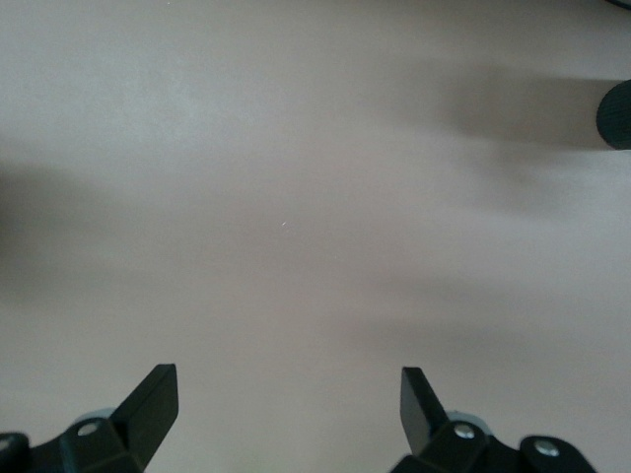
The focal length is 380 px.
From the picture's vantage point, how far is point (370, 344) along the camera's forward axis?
0.59m

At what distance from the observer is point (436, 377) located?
60.1cm

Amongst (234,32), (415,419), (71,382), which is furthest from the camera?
(71,382)

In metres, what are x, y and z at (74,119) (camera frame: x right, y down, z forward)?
(-0.350, -0.170, 0.543)

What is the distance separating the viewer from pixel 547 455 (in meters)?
0.09

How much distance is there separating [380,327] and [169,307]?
326 millimetres

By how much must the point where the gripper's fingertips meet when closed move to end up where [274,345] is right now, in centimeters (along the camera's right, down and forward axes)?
(-5.7, 10.7, 43.0)

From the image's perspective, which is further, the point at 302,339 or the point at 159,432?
the point at 302,339

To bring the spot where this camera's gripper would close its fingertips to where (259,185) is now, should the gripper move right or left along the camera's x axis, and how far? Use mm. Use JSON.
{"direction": "left", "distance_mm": 74}

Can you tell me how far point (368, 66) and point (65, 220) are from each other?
0.50 metres

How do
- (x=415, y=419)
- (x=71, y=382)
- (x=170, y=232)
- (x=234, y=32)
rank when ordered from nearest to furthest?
1. (x=415, y=419)
2. (x=234, y=32)
3. (x=170, y=232)
4. (x=71, y=382)

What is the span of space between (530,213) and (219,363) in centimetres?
52.6

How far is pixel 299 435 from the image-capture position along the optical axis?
2.025 feet

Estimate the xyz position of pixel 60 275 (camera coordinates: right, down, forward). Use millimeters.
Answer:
(-393, 57, 577)

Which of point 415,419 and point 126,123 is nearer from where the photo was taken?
point 415,419

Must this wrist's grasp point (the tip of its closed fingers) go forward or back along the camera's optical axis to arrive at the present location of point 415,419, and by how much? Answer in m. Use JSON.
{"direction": "back", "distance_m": 0.037}

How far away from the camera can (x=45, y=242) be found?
57.0cm

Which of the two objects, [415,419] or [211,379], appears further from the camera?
[211,379]

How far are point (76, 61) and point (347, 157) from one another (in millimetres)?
404

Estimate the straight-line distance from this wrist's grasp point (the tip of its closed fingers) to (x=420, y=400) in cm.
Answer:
6.1

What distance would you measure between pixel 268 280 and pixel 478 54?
44.0 cm

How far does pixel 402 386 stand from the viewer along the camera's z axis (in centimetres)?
14.5

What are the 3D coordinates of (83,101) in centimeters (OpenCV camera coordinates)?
(-33.4, -19.5, 53.8)

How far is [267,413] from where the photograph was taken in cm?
61.1

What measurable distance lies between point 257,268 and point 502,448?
49.1 centimetres

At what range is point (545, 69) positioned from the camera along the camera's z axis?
1.739 feet

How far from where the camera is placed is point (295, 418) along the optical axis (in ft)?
2.01
